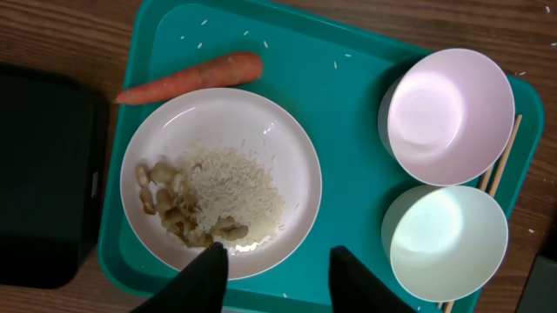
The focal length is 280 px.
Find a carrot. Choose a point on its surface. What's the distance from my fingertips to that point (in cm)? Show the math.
Where the fingertips would meet: pixel (276, 257), depth ≈ 9.5 cm
Carrot: pixel (232, 69), depth ≈ 23.9 cm
Forward = object depth - fingertip depth = 23.9 - 9.5 = 14.4 cm
Right of the fingertips ≈ -3.8 cm
Down from the fingertips ≈ -10.8 cm
Distance = sqrt(forward^2 + right^2 + down^2) = sqrt(14.4^2 + (-3.8)^2 + (-10.8)^2) = 18.4 cm
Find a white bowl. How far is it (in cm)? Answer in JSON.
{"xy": [213, 117], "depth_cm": 26.4}
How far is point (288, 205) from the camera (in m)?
0.286
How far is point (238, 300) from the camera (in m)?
0.299
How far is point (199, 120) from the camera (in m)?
0.263
